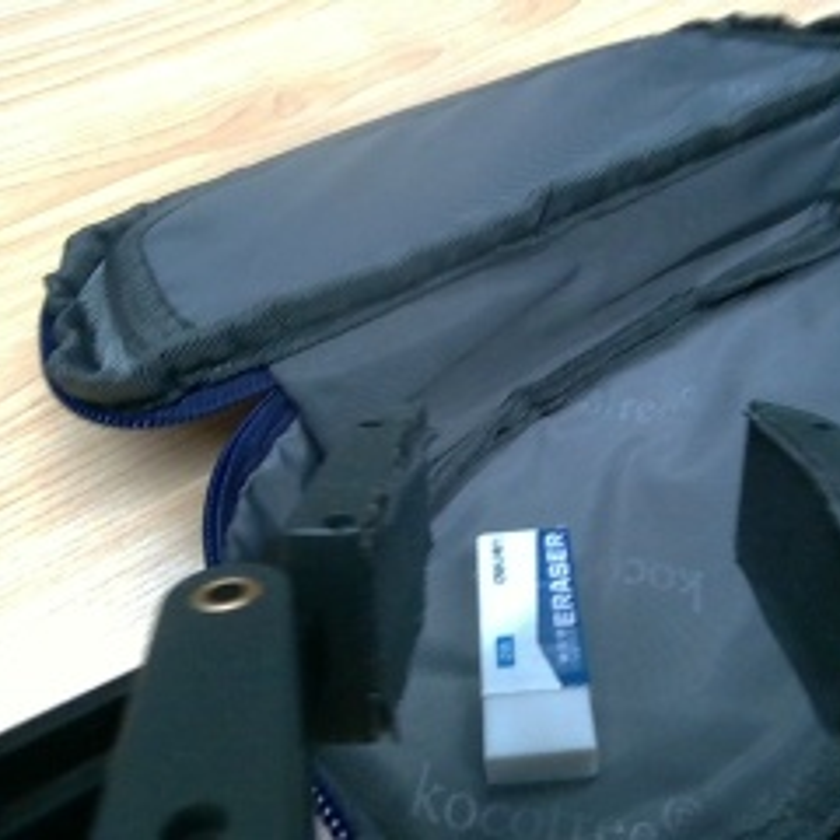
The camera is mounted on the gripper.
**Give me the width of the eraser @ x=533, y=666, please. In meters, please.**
0.017m

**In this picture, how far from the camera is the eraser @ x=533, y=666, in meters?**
0.123m

